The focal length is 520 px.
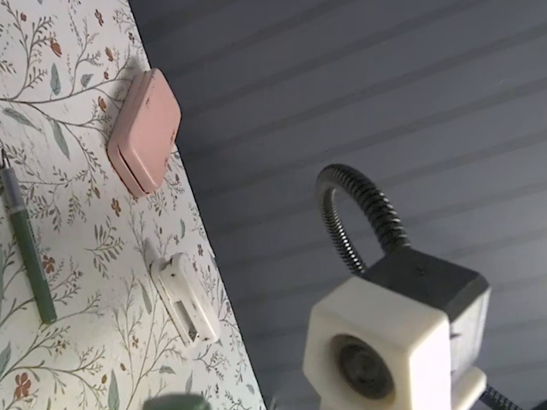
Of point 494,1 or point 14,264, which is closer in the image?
point 14,264

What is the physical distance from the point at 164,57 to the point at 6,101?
14.90 inches

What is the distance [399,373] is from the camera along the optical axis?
11.9 centimetres

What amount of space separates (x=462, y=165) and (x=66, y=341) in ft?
1.747

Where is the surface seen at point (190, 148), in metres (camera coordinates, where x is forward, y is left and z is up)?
(0.753, 0.126, 0.075)

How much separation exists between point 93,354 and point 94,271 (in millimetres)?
67

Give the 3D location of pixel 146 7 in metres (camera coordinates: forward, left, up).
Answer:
(0.718, 0.181, 0.257)

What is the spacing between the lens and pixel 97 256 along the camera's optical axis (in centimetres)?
44.1

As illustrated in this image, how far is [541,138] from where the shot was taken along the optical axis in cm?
68.8

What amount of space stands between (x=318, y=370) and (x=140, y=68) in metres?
0.567

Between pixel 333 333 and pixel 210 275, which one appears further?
pixel 210 275

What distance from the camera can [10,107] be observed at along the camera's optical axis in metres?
0.376

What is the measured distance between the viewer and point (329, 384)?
13.8 cm

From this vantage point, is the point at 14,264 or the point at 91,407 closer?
the point at 14,264

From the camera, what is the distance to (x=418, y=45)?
68.3 cm

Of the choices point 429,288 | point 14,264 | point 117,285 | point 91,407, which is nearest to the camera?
point 429,288

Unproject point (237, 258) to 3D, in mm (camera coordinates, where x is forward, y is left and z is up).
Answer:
(781, 59, -77)

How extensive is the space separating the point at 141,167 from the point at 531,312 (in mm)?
543

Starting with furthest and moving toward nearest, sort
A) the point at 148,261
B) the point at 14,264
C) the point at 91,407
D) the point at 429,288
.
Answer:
the point at 148,261 > the point at 91,407 > the point at 14,264 > the point at 429,288

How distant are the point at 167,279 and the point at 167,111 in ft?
0.633

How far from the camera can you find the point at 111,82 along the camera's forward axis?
21.76 inches

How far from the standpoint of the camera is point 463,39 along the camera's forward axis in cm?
67.5

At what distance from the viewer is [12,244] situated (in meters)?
0.342
